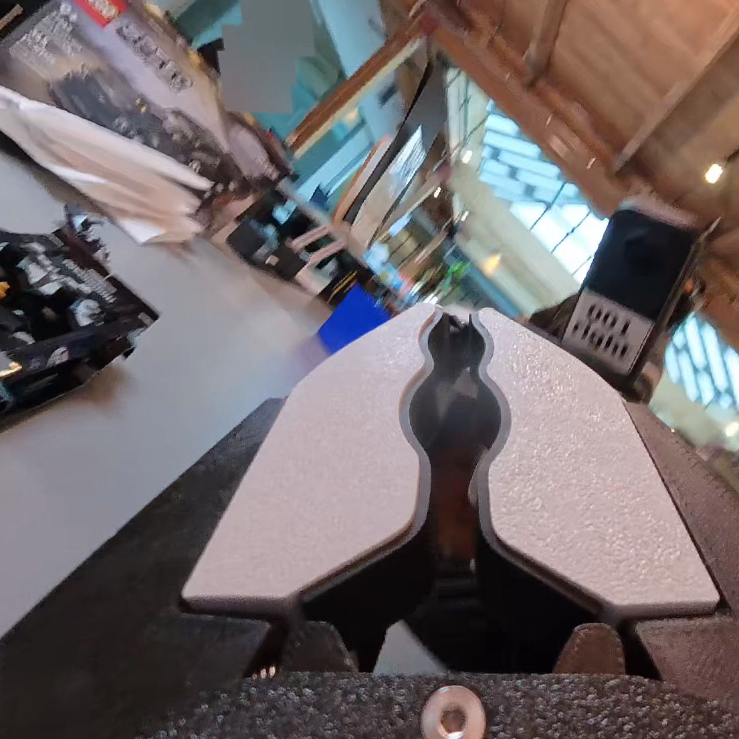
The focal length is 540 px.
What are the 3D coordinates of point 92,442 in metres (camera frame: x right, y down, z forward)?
(-0.110, 0.030, 0.249)

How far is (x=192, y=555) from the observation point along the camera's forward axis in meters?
0.073

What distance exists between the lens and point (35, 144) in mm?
445

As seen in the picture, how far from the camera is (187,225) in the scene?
58.9cm

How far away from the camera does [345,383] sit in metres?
0.101

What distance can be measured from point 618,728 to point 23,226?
40.2cm

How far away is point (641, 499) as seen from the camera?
2.81 inches

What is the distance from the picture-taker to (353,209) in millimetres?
1253

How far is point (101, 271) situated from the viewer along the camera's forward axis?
0.311 metres

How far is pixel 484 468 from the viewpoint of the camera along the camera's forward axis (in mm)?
80

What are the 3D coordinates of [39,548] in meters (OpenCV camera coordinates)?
(-0.098, 0.055, 0.190)

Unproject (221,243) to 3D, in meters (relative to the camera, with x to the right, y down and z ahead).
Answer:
(-0.207, -0.190, 0.852)

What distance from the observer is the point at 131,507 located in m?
0.234
